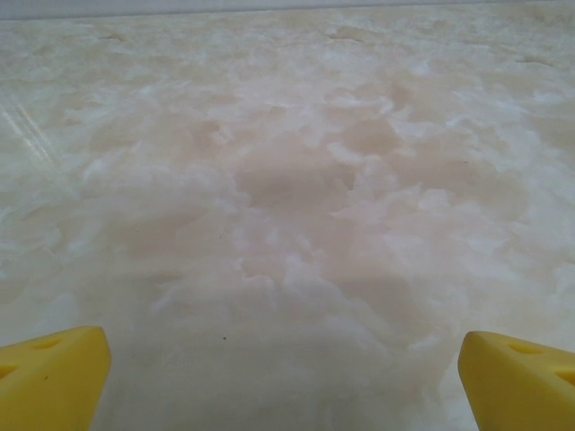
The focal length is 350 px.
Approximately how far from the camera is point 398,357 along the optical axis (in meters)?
0.15

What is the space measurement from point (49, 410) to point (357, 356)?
4.44 inches

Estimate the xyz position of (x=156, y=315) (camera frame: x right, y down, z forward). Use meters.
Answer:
(-0.057, 0.044, 0.161)

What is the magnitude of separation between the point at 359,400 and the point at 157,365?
84 mm

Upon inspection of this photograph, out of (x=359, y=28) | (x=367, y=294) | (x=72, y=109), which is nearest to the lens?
(x=367, y=294)

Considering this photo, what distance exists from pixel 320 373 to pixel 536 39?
13.83 inches

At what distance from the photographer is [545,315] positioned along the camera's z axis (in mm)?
159

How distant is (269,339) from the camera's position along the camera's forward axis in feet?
0.51

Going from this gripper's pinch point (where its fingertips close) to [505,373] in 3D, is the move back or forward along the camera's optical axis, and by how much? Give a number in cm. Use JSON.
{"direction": "back", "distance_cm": 1.7}

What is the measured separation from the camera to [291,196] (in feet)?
0.67

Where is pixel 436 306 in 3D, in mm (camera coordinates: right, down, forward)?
(72, 41, 163)

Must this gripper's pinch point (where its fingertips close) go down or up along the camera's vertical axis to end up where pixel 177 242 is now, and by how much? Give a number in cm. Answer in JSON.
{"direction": "up", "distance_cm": 2.1}

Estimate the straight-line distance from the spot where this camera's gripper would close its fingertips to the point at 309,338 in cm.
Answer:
6.4

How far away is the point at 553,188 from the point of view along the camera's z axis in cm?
20.6

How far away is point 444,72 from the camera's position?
0.28 metres

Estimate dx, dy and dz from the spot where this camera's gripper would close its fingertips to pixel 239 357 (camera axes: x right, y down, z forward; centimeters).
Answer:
(-1.9, 2.5, 5.6)

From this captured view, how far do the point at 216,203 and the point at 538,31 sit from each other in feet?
1.12

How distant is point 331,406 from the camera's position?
0.453ft

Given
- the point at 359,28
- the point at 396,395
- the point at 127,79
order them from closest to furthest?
the point at 396,395, the point at 127,79, the point at 359,28

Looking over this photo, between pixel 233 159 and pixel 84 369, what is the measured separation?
158 millimetres

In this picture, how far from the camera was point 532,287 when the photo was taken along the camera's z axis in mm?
167

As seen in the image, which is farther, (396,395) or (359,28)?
(359,28)

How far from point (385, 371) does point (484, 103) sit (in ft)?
0.70

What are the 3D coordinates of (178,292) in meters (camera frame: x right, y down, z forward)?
(-0.049, 0.035, 0.168)

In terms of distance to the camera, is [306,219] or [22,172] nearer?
[306,219]

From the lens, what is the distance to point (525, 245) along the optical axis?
0.18 m

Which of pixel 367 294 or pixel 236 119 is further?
pixel 236 119
